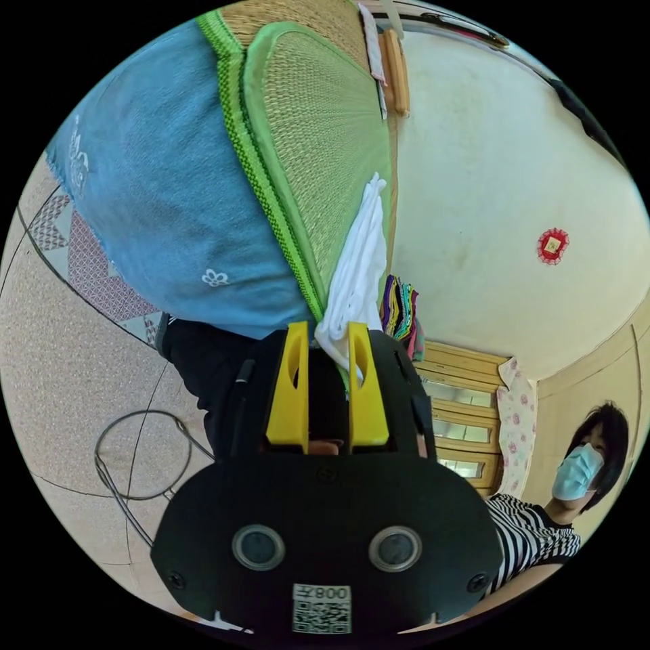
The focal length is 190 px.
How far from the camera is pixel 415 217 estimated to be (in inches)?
47.40

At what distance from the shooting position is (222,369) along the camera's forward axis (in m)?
0.329

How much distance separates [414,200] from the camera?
1.087m

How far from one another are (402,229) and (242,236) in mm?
1551

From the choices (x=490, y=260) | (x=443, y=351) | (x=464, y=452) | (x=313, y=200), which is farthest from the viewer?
(x=443, y=351)

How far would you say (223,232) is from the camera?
0.129 metres

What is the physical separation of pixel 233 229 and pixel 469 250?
1726mm

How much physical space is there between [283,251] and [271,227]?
0.024 m

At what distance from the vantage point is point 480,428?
1.801m

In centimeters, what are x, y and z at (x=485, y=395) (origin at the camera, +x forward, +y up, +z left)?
(198.3, -88.2, -216.2)

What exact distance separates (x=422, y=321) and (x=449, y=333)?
1.430ft

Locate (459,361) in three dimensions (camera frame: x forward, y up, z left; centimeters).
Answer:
(221.9, -41.8, -179.4)

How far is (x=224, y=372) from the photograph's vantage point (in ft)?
1.057

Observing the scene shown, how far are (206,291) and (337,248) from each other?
18.8 centimetres

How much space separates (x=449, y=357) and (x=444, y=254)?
1526mm

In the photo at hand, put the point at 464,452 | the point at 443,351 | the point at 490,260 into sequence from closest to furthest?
1. the point at 490,260
2. the point at 464,452
3. the point at 443,351

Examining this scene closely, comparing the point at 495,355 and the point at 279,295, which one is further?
the point at 495,355

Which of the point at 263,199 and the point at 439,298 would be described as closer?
the point at 263,199

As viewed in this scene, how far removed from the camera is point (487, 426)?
175.9 centimetres

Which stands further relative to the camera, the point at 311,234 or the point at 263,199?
the point at 311,234

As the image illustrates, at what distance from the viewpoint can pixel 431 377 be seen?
219.2cm

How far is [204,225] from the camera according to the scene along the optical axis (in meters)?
0.119

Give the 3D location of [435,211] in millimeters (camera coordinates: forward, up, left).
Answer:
(1092, 858, -776)
